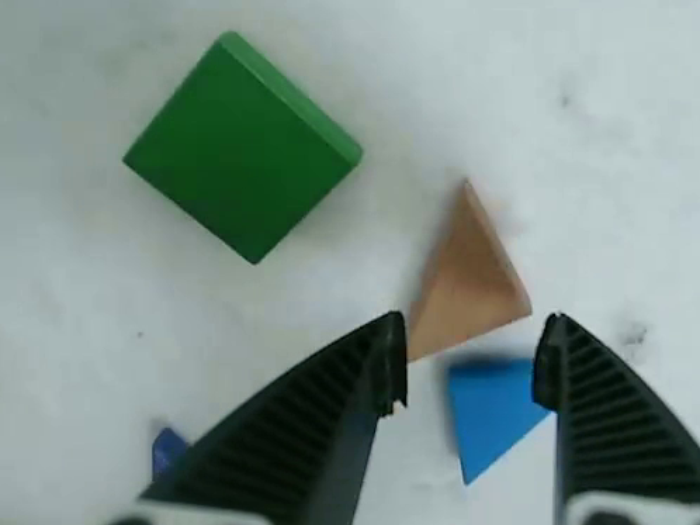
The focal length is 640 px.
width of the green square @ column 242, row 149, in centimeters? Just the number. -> 3.4
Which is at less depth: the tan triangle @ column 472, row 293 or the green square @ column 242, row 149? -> green square
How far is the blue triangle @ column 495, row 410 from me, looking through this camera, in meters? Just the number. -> 0.160
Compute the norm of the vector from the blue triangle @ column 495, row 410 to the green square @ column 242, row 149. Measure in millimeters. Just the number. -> 89
